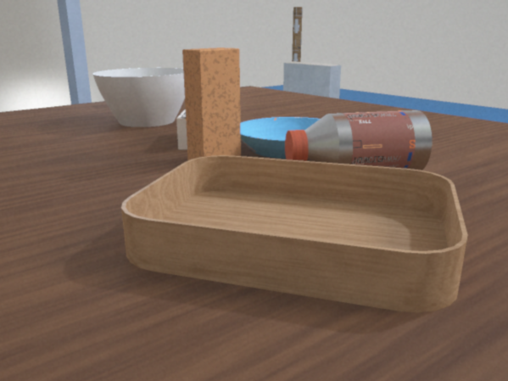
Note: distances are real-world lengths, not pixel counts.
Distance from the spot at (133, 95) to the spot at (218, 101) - 20.4 centimeters
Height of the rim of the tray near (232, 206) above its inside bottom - 2.9 centimeters
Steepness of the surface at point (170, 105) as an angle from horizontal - 64°
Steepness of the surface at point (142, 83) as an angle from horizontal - 77°
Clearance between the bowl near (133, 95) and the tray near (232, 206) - 26.7 centimeters
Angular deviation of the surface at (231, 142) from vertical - 0°
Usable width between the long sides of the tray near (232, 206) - 13.4 centimeters
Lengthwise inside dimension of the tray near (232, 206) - 18.4 centimeters
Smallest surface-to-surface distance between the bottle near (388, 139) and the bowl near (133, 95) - 25.0 centimeters
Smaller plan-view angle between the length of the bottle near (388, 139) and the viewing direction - 80°
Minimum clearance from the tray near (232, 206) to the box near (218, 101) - 7.4 centimeters
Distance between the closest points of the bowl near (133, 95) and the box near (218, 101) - 15.4 centimeters
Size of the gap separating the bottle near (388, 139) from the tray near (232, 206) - 3.6 centimeters
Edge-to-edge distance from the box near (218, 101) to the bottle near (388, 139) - 6.4 centimeters
